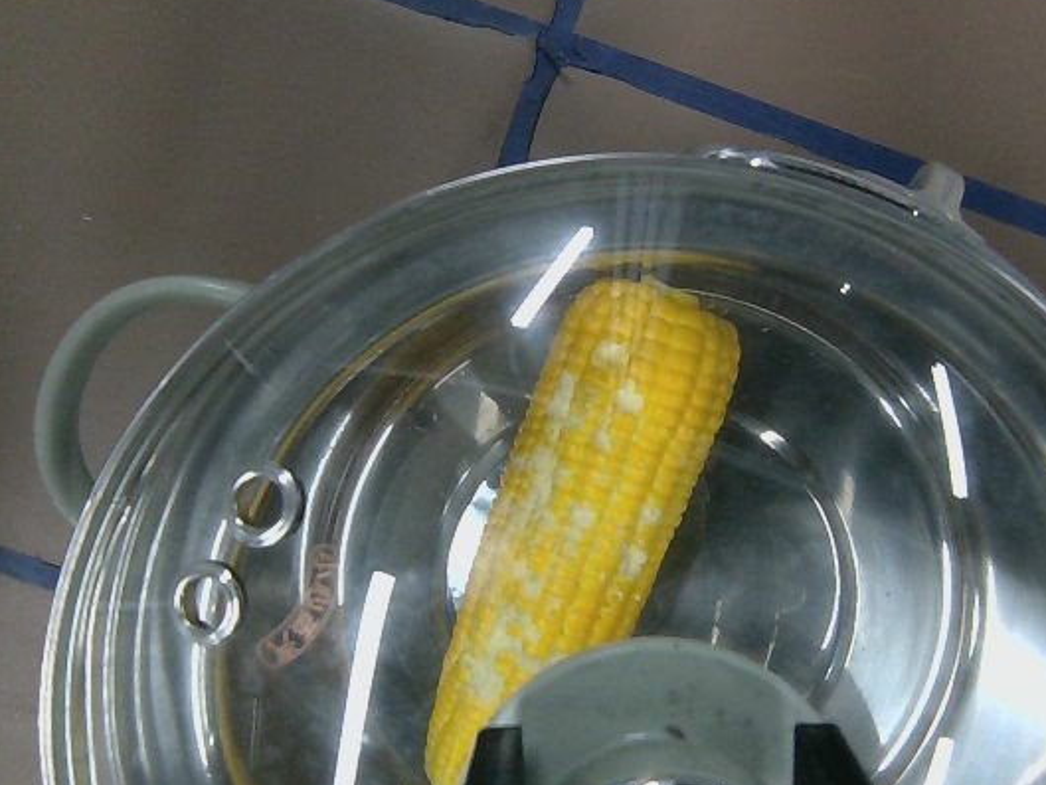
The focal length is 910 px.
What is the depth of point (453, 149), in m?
0.313
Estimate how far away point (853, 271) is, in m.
0.202
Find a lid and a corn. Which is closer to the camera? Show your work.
Lid: at (904, 562), depth ≈ 27.6 cm
Corn: at (596, 503), depth ≈ 23.1 cm
Comparison: 23.1 < 27.6
Closer to the camera: corn
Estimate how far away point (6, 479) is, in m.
0.334
